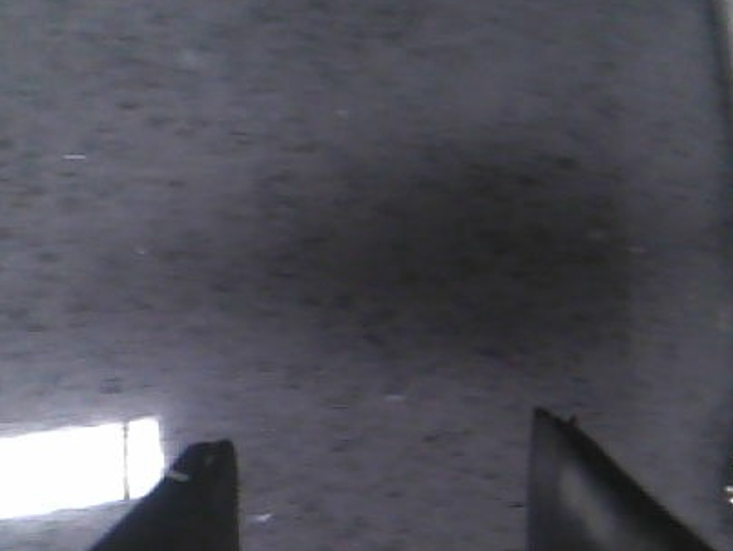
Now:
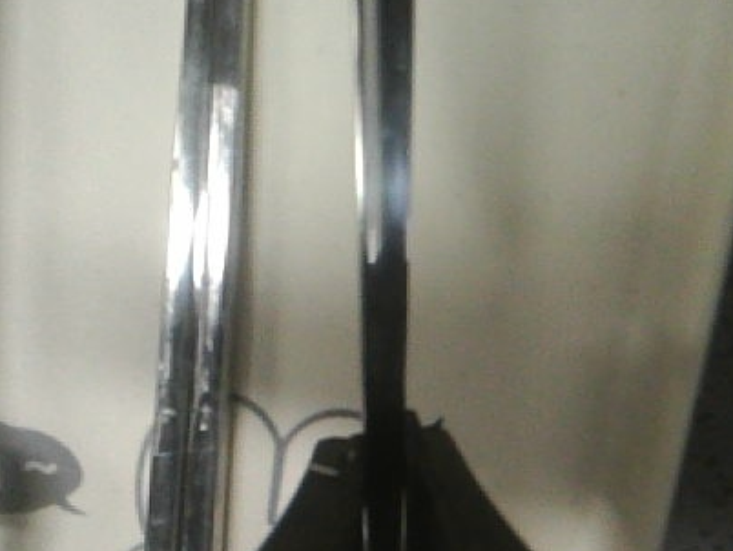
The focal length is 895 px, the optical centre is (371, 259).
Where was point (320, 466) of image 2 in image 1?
on the gripper
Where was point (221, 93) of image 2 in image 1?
out of view
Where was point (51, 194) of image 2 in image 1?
out of view
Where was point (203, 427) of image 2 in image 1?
out of view
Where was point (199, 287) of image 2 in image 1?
out of view
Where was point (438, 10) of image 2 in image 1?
out of view
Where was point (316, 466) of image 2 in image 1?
on the gripper
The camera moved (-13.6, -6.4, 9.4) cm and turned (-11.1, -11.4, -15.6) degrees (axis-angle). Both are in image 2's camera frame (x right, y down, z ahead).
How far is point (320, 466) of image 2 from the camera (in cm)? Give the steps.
In image 1: it moves with the camera, so can't triangulate
Depth by eye: about 10.3 cm
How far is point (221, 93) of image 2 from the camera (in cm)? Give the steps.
In image 1: out of view, so can't triangulate
Depth by eye: about 14.6 cm
